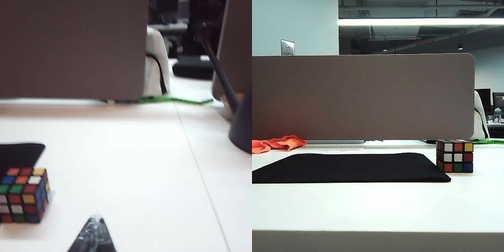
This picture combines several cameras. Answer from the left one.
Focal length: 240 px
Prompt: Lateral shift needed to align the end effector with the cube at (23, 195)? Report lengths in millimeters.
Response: 124 mm to the left, approximately.

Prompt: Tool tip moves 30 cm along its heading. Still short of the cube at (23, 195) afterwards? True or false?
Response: false

